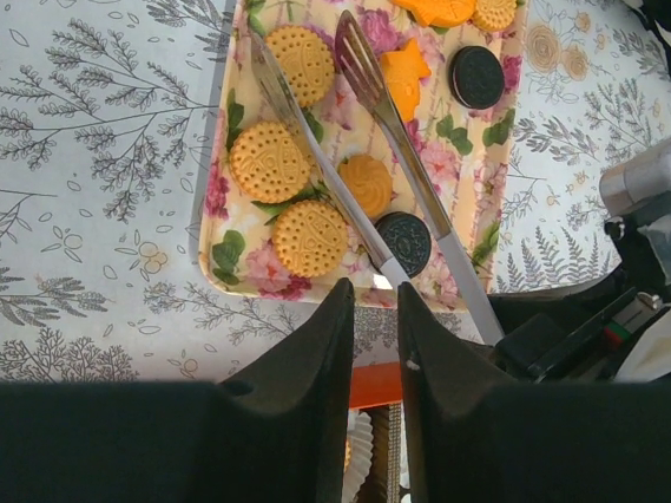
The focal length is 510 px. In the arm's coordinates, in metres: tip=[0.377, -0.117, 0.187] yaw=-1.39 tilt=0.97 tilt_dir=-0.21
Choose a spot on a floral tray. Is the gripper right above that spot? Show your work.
Floral tray: at (237, 253)
Spot straight below the gripper: (234, 253)
Gap right in the picture: about 0.001 m
Gap up in the picture: about 0.000 m
Picture right, in the arm's axes = (cos(yaw), sin(yaw)) = (cos(-1.39), sin(-1.39)) = (0.180, -0.984)
Picture up, in the arm's axes = (-sin(yaw), cos(yaw)) = (0.984, 0.180)
Move = gap right * picture right + gap up * picture up = 0.001 * (0.180, -0.984) + 0.000 * (0.984, 0.180) = (0.000, -0.001) m
New position = tip + move = (0.377, -0.117) + (0.000, -0.001) = (0.377, -0.118) m
Length of the move = sqrt(0.000^2 + (-0.001)^2) = 0.001 m
Lined up (within 0.02 m)? 0.001 < 0.02, so yes
